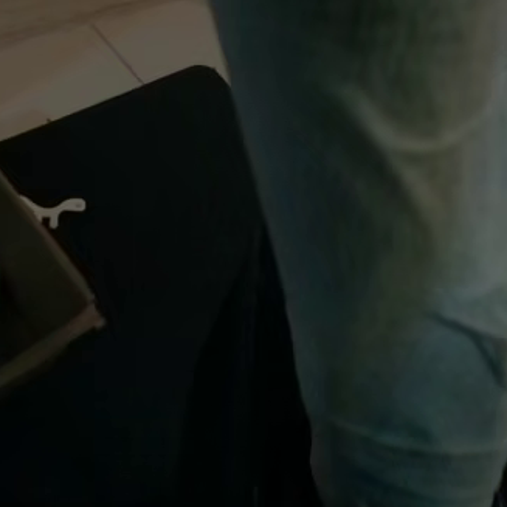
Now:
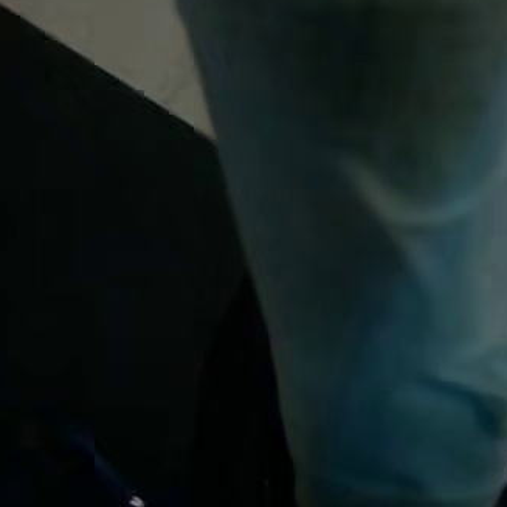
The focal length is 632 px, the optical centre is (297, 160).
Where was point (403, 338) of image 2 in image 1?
on the gripper
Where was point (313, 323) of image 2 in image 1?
on the gripper
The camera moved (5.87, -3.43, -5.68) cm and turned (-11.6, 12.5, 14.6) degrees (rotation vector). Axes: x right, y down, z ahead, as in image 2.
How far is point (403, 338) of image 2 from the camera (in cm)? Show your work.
In image 1: it moves with the camera, so can't triangulate
Depth by eye: about 10.3 cm
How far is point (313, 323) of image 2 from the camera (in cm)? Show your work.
In image 1: it moves with the camera, so can't triangulate
Depth by eye: about 11.1 cm
